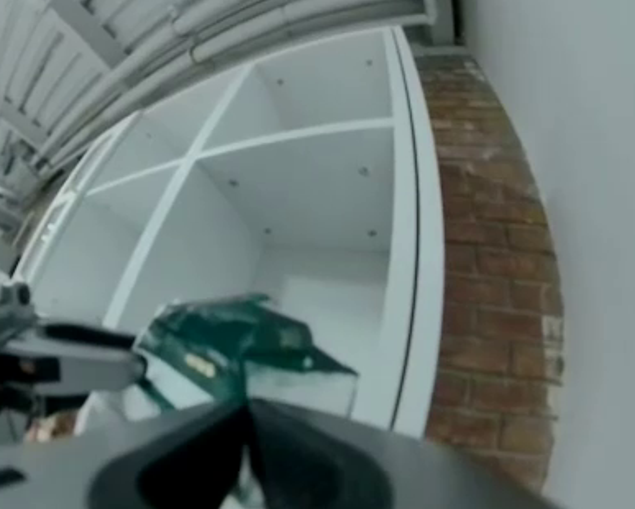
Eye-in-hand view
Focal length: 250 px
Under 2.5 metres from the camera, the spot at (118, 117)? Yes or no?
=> Yes.
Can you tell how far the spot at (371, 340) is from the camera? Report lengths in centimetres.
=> The distance from the camera to the spot at (371, 340) is 37.5 centimetres.
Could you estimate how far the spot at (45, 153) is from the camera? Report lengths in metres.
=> The camera sees the spot at (45, 153) at a depth of 1.454 metres.
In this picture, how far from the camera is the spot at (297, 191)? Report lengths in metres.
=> The z-distance from the camera to the spot at (297, 191) is 0.343 metres.
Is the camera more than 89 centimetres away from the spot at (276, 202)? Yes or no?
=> No.
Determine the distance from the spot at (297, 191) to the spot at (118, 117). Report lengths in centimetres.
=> The straight-line distance between the spot at (297, 191) and the spot at (118, 117) is 178.5 centimetres.
